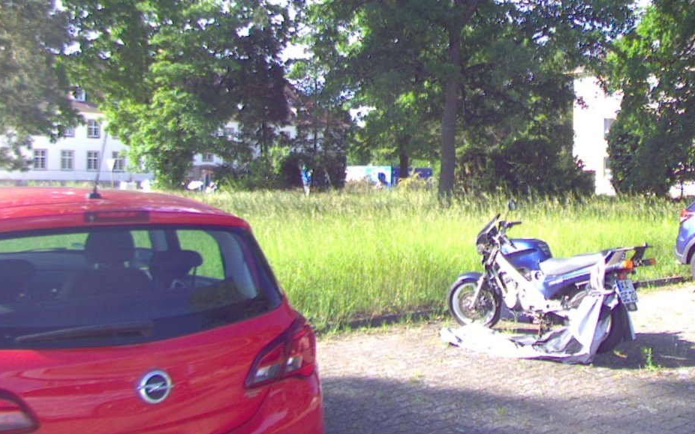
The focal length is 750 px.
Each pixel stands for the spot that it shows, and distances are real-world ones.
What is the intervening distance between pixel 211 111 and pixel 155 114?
4634 millimetres

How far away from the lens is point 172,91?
48.0 meters

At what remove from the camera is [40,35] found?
62.7 feet

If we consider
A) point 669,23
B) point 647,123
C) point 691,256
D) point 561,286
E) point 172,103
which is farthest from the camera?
point 172,103

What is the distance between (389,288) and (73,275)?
13.6ft

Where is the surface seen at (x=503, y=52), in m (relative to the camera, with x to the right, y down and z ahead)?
(4.82, -4.84, 22.22)

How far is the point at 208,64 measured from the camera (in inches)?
1980

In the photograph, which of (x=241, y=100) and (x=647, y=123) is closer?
(x=647, y=123)

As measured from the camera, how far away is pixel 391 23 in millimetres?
24004

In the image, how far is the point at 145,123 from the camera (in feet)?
159

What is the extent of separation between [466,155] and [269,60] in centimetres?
1939

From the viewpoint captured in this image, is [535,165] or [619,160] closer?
[535,165]

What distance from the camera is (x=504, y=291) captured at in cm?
713

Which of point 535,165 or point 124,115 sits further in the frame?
point 124,115

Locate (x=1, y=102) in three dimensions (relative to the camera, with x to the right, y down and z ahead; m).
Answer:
(-8.56, -2.79, 19.55)

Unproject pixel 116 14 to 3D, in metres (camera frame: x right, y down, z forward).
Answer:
(-8.37, -7.17, 28.06)

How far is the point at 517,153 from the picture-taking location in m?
34.5

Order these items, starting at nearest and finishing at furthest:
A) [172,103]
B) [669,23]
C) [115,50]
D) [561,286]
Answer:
[561,286] → [115,50] → [669,23] → [172,103]

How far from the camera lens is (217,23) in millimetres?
52352

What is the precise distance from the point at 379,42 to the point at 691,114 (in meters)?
12.4

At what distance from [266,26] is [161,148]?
11.2 meters

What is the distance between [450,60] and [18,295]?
2465cm

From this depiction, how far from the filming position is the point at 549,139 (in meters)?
34.4
